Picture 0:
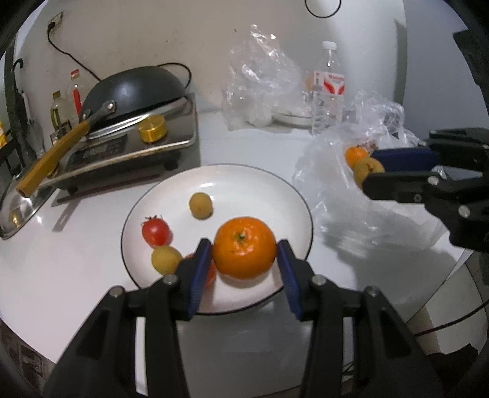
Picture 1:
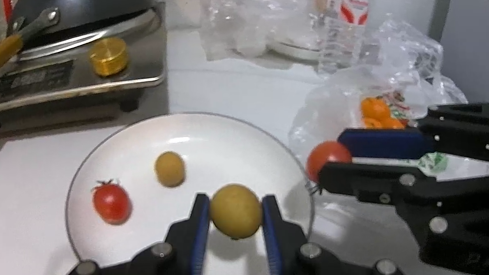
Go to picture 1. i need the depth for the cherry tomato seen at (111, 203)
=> 6.1 in.
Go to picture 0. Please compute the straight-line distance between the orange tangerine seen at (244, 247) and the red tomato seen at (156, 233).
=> About 3.6 in.
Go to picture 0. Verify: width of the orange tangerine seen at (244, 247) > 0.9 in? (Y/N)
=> Y
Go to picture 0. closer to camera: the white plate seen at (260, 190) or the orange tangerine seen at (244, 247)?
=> The orange tangerine, I think.
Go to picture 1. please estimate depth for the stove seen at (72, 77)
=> About 8.5 in.
